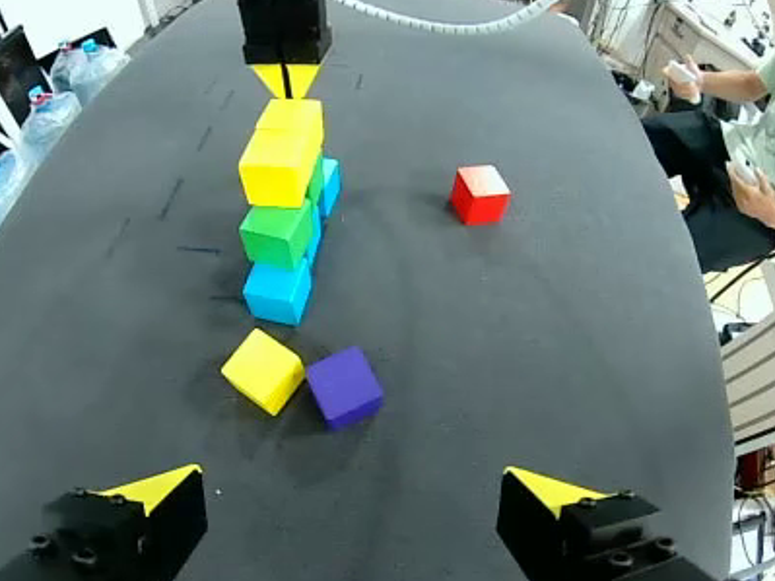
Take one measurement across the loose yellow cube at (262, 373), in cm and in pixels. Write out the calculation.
Real size ~ 3.3 cm
Edges: (245, 397), (283, 346)
Apparent size = sqrt((283 - 245)**2 + (397 - 346)**2) = 64 px
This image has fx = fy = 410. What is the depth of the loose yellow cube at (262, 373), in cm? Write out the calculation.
Depth = focal length * real size / apparent size = 410 * 3.3 / 64 = 21.1 cm
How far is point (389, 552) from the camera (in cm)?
18.7
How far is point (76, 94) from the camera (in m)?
1.187
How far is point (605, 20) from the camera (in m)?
1.632
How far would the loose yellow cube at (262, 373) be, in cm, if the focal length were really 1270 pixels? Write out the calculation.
Depth = focal length * real size / apparent size = 1270 * 3.3 / 64 = 65.5 cm
